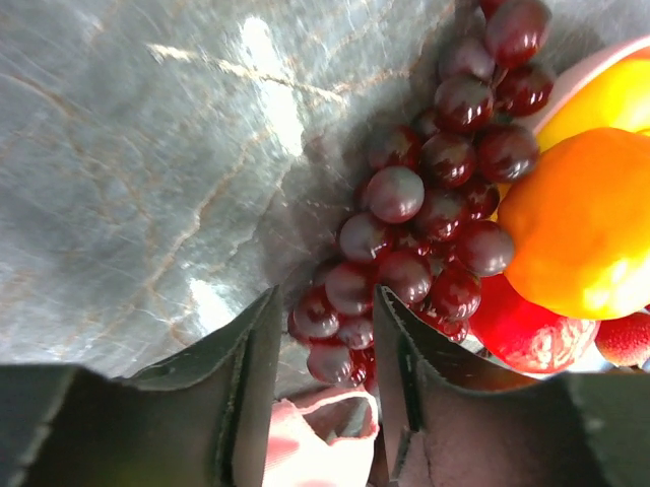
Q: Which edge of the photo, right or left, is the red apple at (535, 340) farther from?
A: Left
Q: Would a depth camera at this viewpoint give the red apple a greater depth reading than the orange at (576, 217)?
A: Yes
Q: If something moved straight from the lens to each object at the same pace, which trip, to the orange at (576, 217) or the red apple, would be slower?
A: The red apple
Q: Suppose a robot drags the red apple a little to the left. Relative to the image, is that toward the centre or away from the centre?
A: Toward the centre
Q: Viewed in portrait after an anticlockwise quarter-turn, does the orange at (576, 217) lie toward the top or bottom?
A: Top
